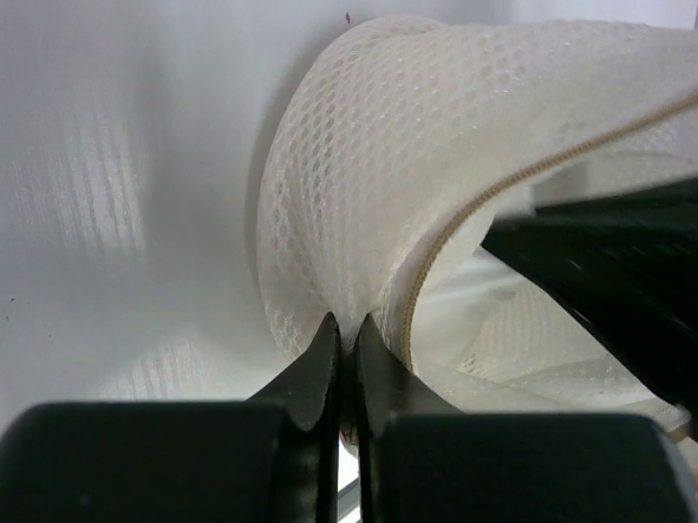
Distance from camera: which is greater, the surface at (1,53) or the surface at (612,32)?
The surface at (612,32) sits farther back.
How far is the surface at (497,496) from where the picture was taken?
Maybe 0.031 meters.
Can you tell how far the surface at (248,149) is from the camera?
It's roughly 0.155 meters from the lens.
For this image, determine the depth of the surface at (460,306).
Looks like 0.198 meters.
